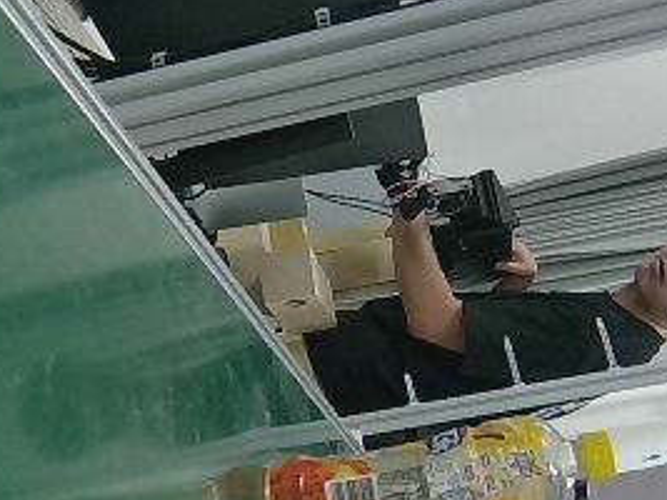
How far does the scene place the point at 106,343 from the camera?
0.45 m

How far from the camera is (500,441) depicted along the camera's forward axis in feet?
2.70

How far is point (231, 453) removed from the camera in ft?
2.11

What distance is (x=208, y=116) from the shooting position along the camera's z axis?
777 mm

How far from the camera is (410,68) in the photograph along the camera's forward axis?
76.3 centimetres

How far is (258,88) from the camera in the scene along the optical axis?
2.505 feet

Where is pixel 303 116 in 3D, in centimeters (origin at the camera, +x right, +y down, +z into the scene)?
(-2.1, -8.9, 79.1)

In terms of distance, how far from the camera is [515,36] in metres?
0.75

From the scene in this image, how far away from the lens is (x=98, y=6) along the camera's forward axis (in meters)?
1.19

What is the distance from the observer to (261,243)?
2095mm

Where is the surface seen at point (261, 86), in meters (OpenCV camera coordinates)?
(-0.048, -0.105, 0.763)
